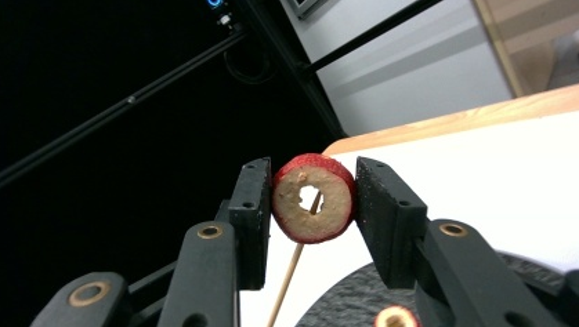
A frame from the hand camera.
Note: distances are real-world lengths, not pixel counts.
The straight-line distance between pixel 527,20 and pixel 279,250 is 135.6 cm.
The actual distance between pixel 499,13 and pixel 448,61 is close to 24.7 cm.
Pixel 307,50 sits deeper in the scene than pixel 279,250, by 130.8 cm.
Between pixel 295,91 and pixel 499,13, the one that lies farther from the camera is pixel 295,91.
